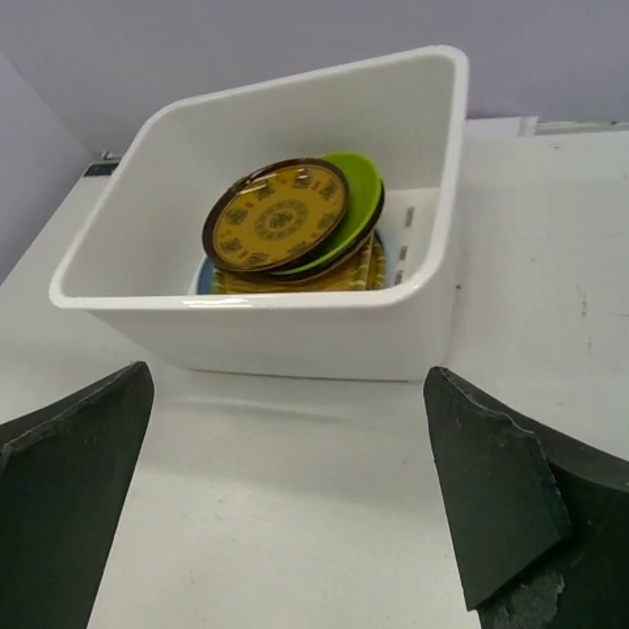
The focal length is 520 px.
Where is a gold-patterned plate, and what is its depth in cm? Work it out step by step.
Location: (271, 219)
Opposite edges: (206, 252), (347, 182)
Size in the image = √((347 - 206)² + (252 - 182)²) = 157 px
True size ≈ 15.0 cm
Depth = focal length × true size / size in the image = 520 × 15.0 / 157 = 49.7 cm
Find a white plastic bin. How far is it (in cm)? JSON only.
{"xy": [393, 108], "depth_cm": 48.6}
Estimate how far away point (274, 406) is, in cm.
49.5
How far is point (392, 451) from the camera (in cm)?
42.8
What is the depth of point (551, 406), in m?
0.401
